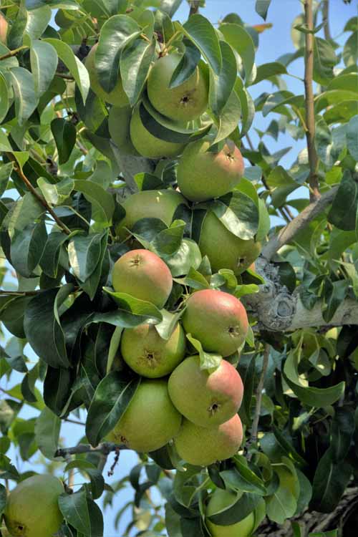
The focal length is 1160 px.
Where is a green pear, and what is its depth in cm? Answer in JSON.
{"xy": [148, 418], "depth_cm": 111.4}
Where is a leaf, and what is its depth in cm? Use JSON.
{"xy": [47, 326], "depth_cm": 116.0}
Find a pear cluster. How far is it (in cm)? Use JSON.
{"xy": [180, 369], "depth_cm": 111.4}
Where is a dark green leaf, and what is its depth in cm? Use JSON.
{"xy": [109, 405], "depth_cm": 110.6}
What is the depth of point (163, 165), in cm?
134.8
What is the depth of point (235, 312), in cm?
113.0
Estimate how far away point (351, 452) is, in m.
1.56
